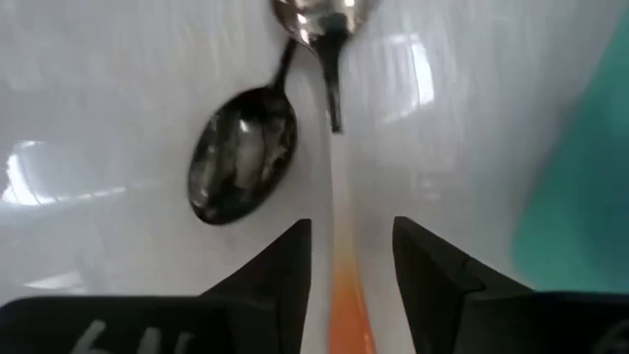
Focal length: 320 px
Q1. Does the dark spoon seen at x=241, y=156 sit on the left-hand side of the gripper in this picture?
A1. yes

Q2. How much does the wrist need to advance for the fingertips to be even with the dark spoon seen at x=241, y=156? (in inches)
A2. 0.6 inches

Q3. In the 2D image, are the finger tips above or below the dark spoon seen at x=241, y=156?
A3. below

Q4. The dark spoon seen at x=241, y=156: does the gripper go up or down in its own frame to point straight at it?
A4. up

